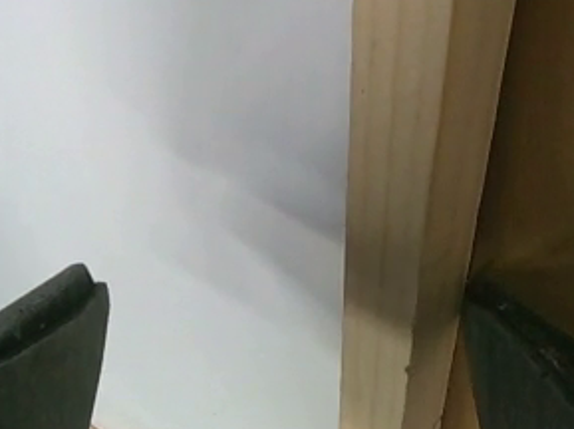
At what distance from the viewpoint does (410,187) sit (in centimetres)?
11.3

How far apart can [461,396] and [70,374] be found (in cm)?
8.0

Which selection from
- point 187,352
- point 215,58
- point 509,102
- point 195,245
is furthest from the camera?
point 187,352

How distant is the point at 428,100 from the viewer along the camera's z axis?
0.103m

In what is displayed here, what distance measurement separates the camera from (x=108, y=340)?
269 mm

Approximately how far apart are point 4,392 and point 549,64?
89 millimetres

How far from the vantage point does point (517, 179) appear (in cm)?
12.3

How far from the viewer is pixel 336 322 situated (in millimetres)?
175

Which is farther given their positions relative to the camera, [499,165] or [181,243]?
[181,243]

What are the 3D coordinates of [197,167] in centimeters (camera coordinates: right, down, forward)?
(-2.0, -1.1, 17.8)

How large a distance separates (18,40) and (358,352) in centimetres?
11.8

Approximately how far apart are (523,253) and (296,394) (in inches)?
3.62

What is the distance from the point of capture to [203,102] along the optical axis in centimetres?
16.3

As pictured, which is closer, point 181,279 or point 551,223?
point 551,223

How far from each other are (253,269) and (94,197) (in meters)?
0.058

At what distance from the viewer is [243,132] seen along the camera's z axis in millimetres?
160

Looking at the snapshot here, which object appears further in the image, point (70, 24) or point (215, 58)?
point (70, 24)

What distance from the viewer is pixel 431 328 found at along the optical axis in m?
0.136

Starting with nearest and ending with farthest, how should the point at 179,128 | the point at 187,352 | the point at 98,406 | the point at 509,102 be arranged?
the point at 509,102 < the point at 179,128 < the point at 187,352 < the point at 98,406

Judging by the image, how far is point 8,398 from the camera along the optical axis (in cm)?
11.0

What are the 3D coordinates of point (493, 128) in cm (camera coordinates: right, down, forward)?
(3.2, -1.3, 12.0)

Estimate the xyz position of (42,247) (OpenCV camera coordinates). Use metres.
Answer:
(-0.081, 0.011, 0.260)

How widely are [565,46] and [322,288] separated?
0.083 m
